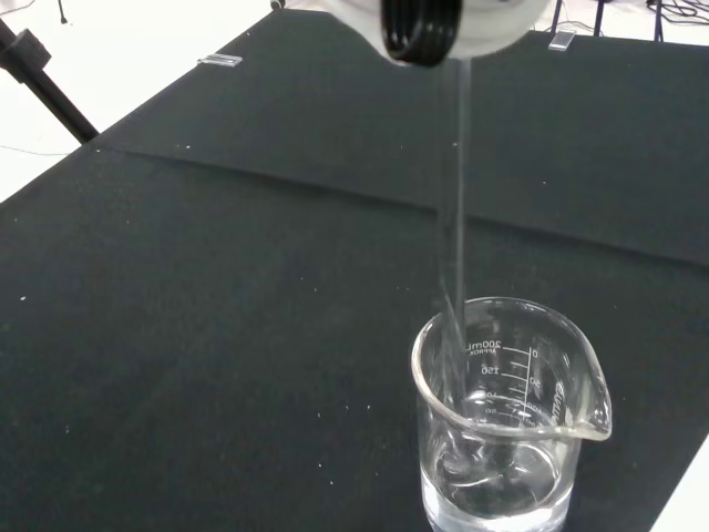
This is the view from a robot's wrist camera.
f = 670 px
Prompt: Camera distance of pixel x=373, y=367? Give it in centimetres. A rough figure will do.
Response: About 38 centimetres from the camera.

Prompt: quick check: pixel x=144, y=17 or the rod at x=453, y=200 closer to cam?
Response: Looks like the rod at x=453, y=200.

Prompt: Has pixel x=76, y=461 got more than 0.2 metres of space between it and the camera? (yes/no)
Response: yes

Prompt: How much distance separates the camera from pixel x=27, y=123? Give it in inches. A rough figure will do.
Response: I'd say 84 inches.

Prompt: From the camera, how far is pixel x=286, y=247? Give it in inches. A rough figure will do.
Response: Around 18 inches.

